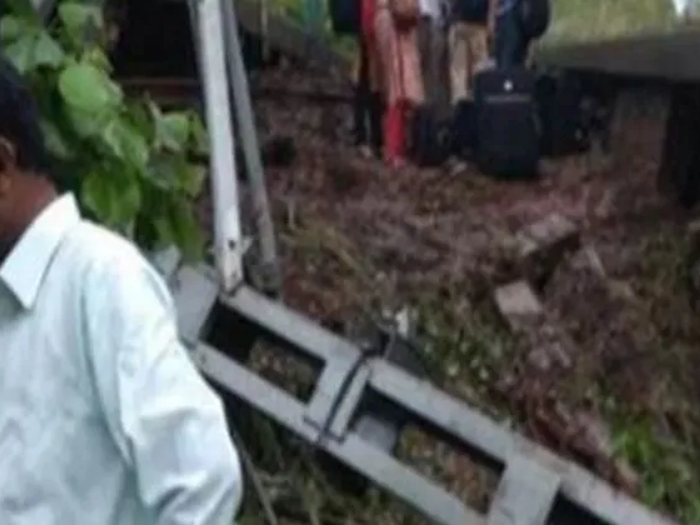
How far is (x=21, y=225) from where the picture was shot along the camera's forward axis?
9.59 ft

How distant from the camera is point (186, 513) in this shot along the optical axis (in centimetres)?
272

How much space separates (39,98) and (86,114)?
10cm

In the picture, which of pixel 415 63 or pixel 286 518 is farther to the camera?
pixel 415 63

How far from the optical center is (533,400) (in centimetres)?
739

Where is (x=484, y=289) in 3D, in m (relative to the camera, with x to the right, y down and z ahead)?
(0.50, 0.10, 8.97)

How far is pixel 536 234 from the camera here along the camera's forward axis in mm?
9869

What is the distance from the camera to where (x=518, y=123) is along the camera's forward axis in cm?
1356

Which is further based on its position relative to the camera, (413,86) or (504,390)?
(413,86)

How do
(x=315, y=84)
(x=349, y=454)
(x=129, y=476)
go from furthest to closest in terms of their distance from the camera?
(x=315, y=84) > (x=349, y=454) > (x=129, y=476)

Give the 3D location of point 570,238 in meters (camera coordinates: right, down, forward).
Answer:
(0.89, -0.10, 9.81)

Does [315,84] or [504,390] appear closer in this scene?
[504,390]

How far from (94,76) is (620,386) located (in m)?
3.28

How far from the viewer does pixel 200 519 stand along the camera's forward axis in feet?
8.93

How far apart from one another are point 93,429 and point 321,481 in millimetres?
3004

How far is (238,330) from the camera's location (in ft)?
19.2

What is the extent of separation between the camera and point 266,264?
6.34 metres

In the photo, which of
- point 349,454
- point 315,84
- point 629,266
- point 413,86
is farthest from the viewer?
point 315,84

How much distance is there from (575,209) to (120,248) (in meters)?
9.02

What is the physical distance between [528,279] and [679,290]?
605mm

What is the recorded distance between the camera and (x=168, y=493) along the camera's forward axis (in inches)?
107

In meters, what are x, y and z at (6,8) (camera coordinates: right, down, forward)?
(-0.71, -0.53, 5.10)

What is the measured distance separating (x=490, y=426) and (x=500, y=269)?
13.9 feet
